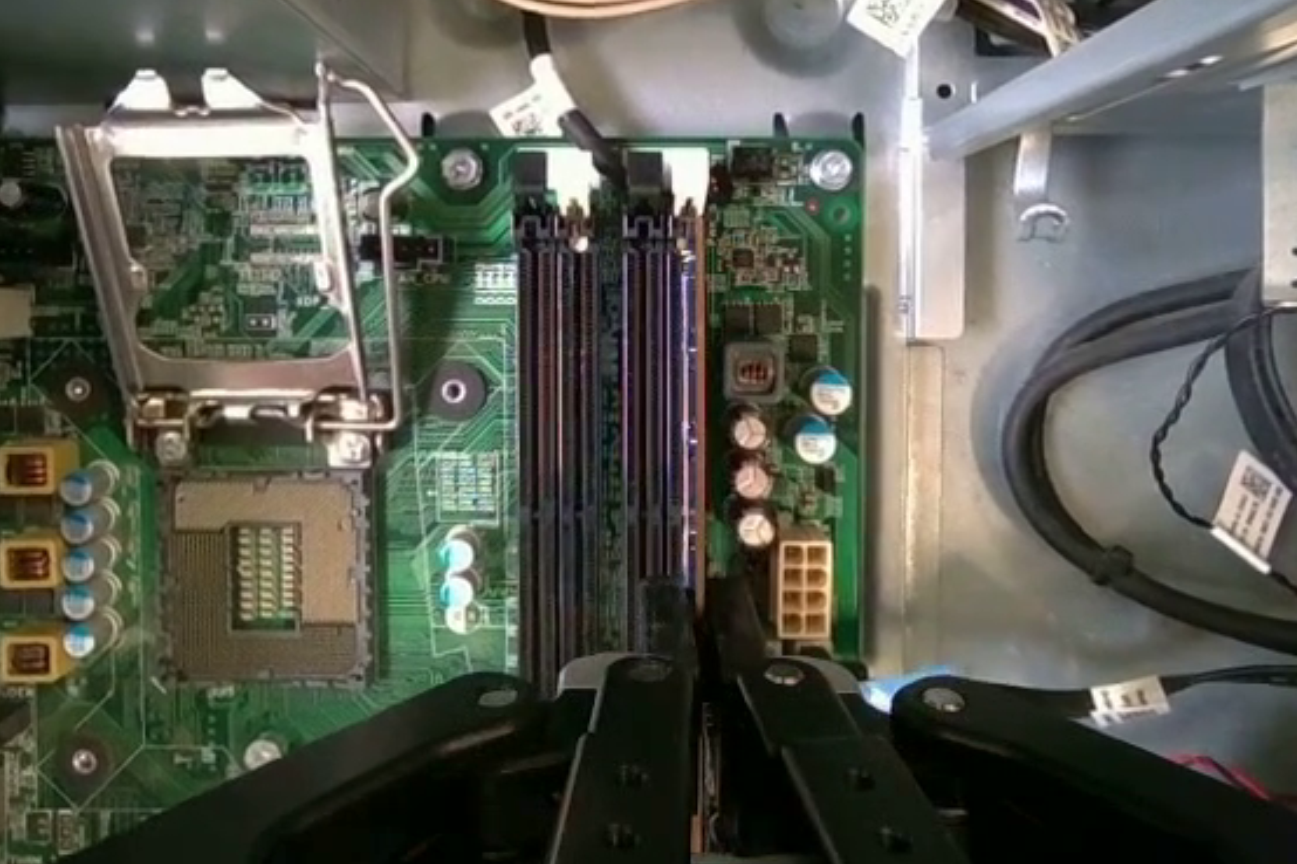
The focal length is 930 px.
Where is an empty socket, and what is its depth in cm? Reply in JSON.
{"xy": [261, 567], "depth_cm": 18.2}
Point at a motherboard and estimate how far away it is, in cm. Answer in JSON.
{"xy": [24, 336], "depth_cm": 17.9}
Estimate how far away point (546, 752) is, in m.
0.10
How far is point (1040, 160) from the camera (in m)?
0.17
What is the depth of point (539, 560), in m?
0.18
